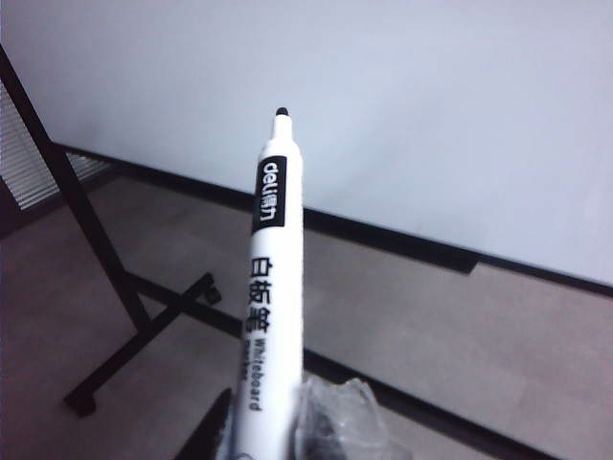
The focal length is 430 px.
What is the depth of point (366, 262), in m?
1.550
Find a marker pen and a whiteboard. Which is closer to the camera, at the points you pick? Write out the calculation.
Marker pen: at (271, 359), depth ≈ 9.1 cm
Whiteboard: at (454, 120), depth ≈ 40.4 cm
Compare the depths: 9.1 < 40.4
Closer: marker pen
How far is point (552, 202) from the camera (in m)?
0.397
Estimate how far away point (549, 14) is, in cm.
31.7
